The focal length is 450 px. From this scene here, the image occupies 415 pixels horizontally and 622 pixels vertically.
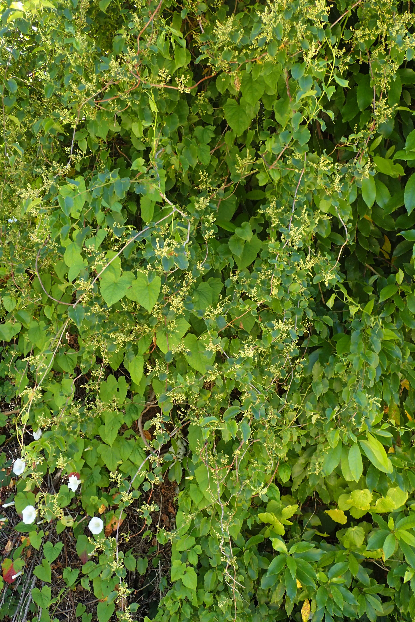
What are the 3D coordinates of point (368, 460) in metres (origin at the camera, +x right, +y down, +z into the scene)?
(0.57, 0.53, 1.59)

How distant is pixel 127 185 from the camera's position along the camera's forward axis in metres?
1.13

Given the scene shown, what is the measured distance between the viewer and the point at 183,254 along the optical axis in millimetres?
1103

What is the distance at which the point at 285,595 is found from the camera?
166 centimetres

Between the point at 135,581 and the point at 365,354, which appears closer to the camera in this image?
the point at 365,354

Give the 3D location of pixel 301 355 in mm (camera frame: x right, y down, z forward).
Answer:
(335, 157, 1604)

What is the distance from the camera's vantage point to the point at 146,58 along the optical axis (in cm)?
116

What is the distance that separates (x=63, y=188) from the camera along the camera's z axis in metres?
1.15

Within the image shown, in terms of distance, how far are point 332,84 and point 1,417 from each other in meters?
1.98

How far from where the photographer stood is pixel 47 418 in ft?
4.92

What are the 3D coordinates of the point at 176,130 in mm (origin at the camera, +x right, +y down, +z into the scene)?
(-99, -572, 1428)

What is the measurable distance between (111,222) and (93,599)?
1.79 meters

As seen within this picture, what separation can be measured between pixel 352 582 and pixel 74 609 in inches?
49.5

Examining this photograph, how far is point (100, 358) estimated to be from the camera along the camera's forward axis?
1971 millimetres

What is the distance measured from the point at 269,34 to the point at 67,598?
236 cm

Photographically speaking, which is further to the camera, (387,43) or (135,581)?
(135,581)

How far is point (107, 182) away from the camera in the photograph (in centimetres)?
120

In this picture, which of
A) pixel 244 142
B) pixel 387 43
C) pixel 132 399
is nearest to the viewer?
pixel 387 43

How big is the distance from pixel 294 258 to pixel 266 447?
63cm

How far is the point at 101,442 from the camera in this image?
5.80 ft

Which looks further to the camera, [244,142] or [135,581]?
[135,581]

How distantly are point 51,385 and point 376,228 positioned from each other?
1.28 m

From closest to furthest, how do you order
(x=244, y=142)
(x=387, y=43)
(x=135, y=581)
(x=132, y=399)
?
1. (x=387, y=43)
2. (x=244, y=142)
3. (x=132, y=399)
4. (x=135, y=581)
